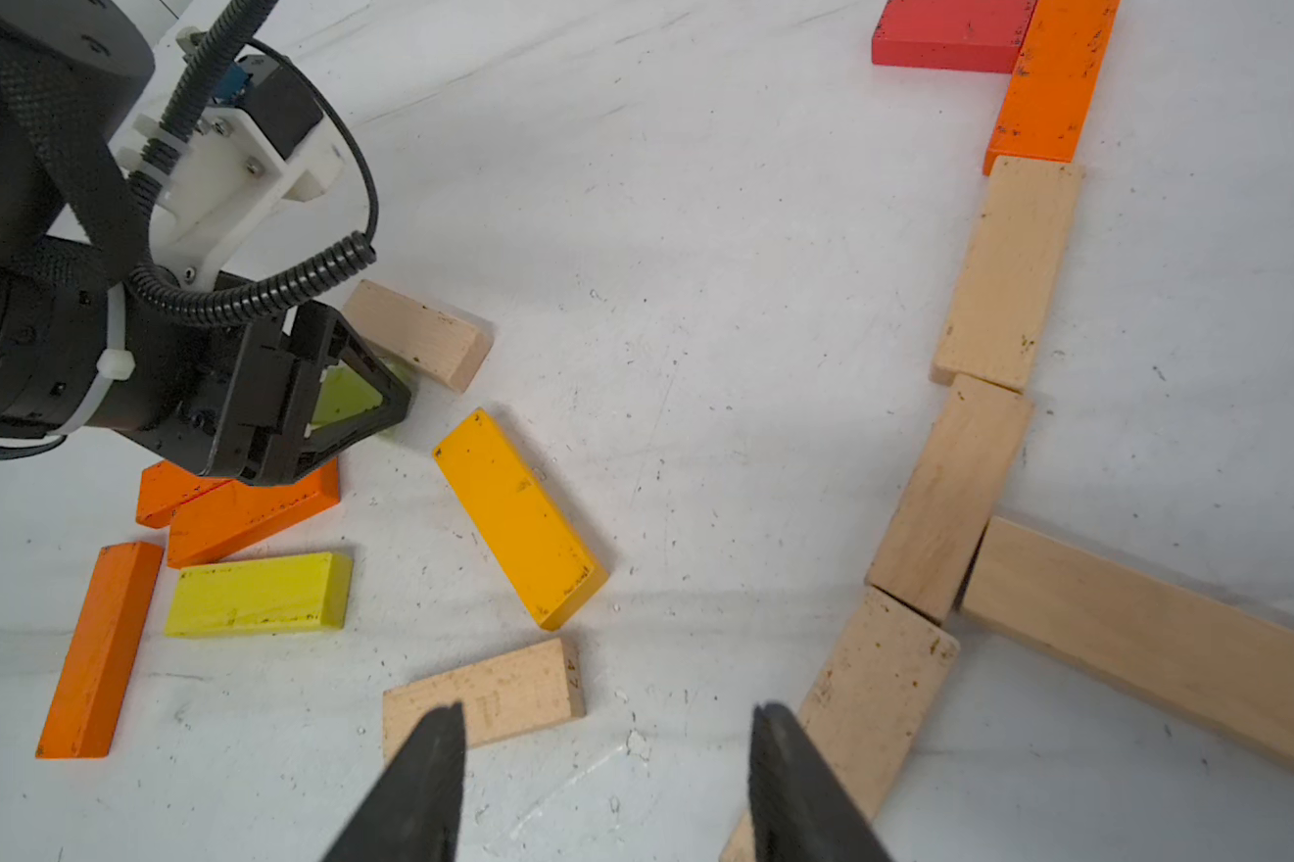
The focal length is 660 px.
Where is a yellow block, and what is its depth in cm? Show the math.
Position in the image: (548, 563)
Edge pixels: (486, 542), (548, 496)
Apparent size = sqrt((548 - 486)^2 + (542 - 496)^2) = 77 px
Real size ≈ 3.0 cm
Depth = focal length * real size / apparent size = 660 * 3.0 / 77 = 25.7 cm
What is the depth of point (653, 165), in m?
0.336
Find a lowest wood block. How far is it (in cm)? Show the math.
Position in the image: (1267, 686)
Edge pixels: (1164, 706), (1206, 597)
Apparent size = sqrt((1206 - 1164)^2 + (706 - 597)^2) = 117 px
Real size ≈ 3.0 cm
Depth = focal length * real size / apparent size = 660 * 3.0 / 117 = 16.9 cm
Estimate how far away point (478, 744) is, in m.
0.235
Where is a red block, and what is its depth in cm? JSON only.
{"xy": [959, 32], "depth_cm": 28.9}
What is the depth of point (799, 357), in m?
0.265
